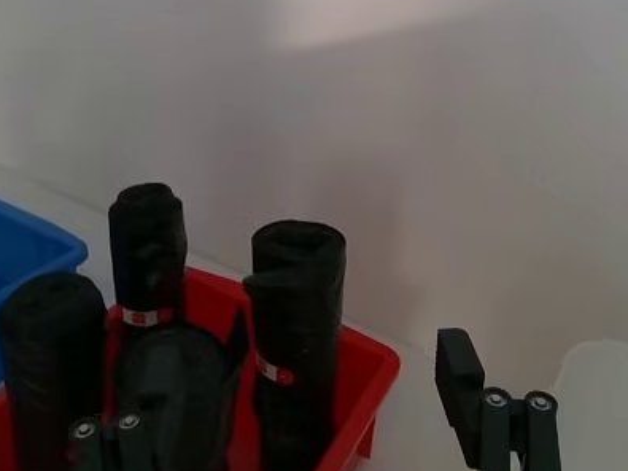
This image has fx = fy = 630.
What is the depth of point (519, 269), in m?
0.42
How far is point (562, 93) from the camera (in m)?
0.37
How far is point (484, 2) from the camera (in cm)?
37.7
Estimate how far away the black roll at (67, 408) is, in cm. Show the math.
Actual size ≈ 3.7 cm
Edges: (8, 408), (100, 408)
Apparent size = 100 - 8 = 92 px
Distance from the camera = focal length * actual size / apparent size = 630 * 3.7 / 92 = 25.3 cm
